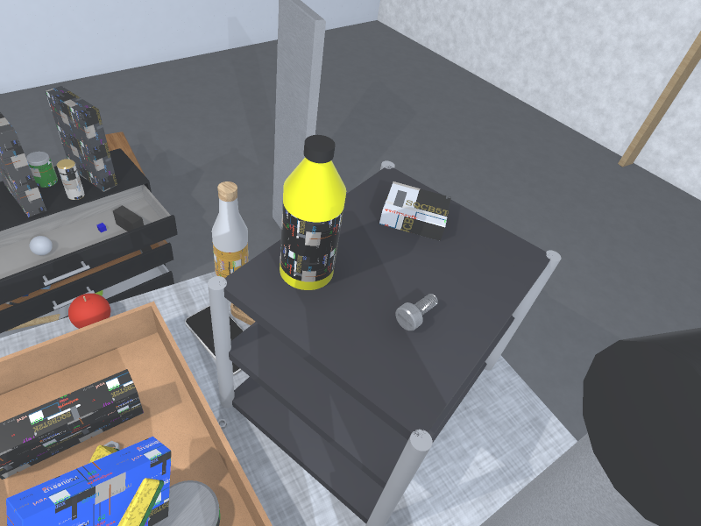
depth reading for the bolt at (414, 312)	0.548 m
depth of the box at (95, 490)	0.523 m
measured depth of the surface at (186, 370)	0.723 m
more remote of the surface at (316, 101) and the bottle at (312, 216)	the surface at (316, 101)
the surface at (371, 523) distance to camera	0.642 m
camera-nearest of the surface at (57, 380) and the surface at (315, 426)	the surface at (315, 426)
straight-line distance the box at (95, 490) to the bolt at (414, 312)	0.389 m
estimated depth of the surface at (310, 467)	0.708 m
